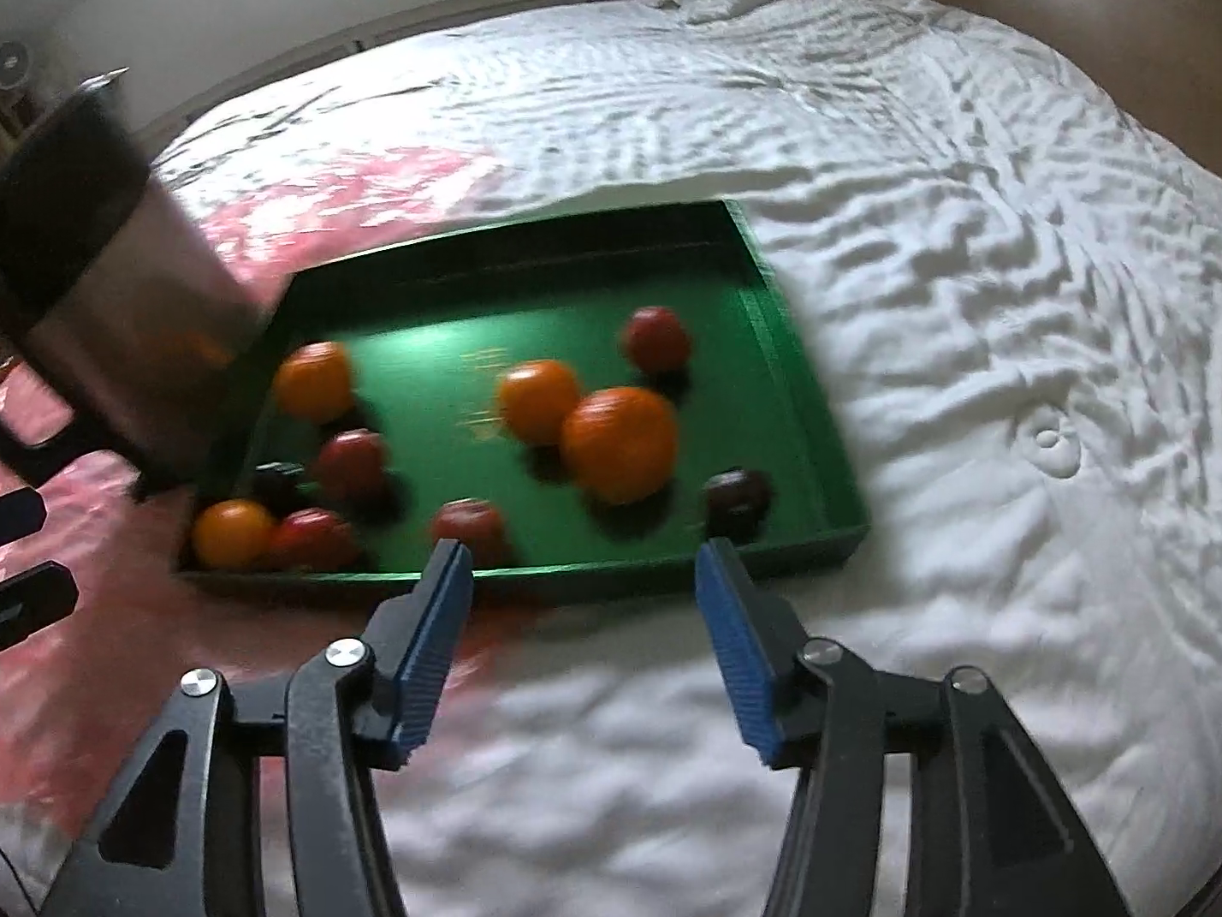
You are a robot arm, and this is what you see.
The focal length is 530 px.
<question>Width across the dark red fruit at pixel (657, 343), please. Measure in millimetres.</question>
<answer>31</answer>
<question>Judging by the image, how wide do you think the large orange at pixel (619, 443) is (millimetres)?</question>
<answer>44</answer>
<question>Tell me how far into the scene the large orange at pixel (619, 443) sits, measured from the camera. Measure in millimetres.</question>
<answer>192</answer>
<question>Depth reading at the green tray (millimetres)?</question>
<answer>304</answer>
